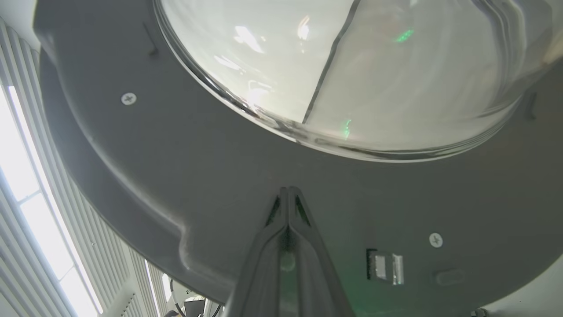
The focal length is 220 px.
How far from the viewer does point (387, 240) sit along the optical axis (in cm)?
10.0
